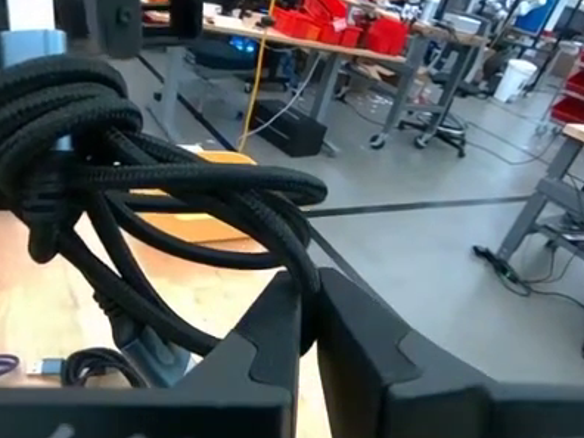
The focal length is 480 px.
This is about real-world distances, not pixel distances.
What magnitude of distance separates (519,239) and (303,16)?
5.616ft

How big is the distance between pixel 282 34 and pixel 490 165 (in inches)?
93.68

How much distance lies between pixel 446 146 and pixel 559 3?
2381 mm

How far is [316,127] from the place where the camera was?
3.210m

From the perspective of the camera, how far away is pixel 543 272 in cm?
275.1

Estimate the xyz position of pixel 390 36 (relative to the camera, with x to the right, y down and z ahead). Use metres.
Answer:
(0.622, -1.179, 3.090)

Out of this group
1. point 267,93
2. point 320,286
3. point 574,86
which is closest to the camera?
point 320,286

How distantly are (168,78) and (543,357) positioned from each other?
245.9 centimetres

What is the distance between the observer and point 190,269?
60.6 cm

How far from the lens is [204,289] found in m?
0.580

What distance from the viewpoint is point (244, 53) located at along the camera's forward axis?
133.60 inches

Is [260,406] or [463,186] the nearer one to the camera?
[260,406]

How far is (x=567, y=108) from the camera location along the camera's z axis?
4792 mm

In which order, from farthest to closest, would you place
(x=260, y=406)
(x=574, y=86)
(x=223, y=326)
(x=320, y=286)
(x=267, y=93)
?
1. (x=574, y=86)
2. (x=267, y=93)
3. (x=223, y=326)
4. (x=320, y=286)
5. (x=260, y=406)

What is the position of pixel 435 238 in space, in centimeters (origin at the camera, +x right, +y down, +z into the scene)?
(79.9, 10.6, 275.9)

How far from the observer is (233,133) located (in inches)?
126.59

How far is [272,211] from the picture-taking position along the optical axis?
0.329 ft

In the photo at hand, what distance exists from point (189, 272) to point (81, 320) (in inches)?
5.97

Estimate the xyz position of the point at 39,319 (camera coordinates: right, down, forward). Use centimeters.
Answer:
(-25.9, 10.2, 46.7)

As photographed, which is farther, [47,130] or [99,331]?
[99,331]

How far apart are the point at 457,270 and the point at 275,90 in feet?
7.449

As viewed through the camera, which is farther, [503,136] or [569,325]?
[503,136]

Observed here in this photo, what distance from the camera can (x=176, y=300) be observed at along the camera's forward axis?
55.0 centimetres
